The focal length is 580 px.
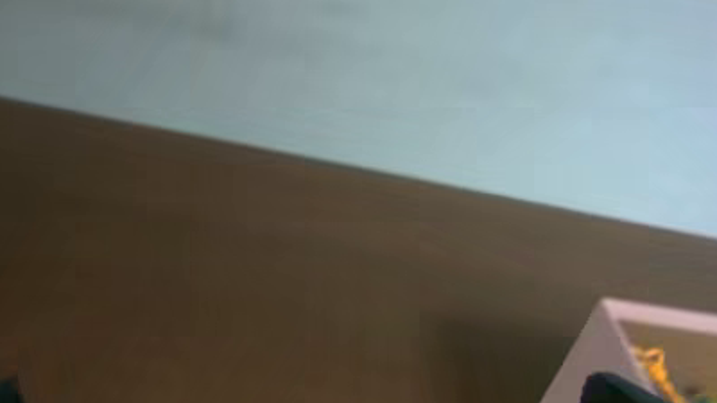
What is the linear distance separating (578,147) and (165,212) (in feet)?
1.407

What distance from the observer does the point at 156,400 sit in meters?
0.350

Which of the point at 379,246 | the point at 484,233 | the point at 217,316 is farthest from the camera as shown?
the point at 484,233

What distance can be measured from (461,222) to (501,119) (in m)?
0.119

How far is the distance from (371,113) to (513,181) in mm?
176

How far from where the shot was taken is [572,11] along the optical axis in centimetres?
56.6

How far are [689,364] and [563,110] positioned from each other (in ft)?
0.989

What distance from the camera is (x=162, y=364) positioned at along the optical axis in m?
0.373

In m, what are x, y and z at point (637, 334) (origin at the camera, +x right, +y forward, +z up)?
(0.168, 0.368, -0.081)

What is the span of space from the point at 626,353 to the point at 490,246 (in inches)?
9.82

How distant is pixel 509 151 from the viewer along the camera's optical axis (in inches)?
25.32

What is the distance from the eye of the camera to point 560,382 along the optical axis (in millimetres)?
393

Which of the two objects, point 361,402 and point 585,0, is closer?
point 361,402

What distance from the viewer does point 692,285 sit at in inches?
23.39

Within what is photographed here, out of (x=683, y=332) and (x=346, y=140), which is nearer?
(x=683, y=332)

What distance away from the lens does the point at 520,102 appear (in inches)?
24.21

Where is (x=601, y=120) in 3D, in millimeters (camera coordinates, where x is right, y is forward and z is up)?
(248, 621, 83)

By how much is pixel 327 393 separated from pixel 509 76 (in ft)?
1.230

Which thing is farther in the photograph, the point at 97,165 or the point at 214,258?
the point at 97,165

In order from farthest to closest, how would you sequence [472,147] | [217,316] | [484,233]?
1. [472,147]
2. [484,233]
3. [217,316]

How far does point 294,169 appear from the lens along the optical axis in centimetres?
62.7

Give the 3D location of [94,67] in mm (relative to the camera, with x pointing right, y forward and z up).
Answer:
(-289, 611, 147)

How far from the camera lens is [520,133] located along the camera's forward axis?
2.072 feet
